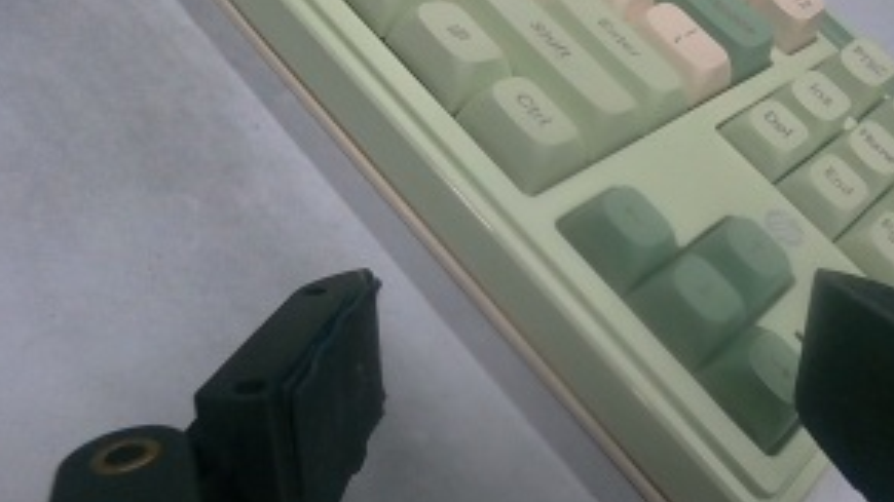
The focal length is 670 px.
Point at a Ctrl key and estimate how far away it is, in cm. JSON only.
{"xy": [513, 118], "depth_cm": 12.7}
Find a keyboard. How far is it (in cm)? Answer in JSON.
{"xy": [645, 146], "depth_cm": 14.6}
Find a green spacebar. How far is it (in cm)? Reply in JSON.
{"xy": [547, 56], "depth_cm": 13.9}
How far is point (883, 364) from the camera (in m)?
0.08
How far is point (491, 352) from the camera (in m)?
0.13
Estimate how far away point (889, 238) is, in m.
0.15
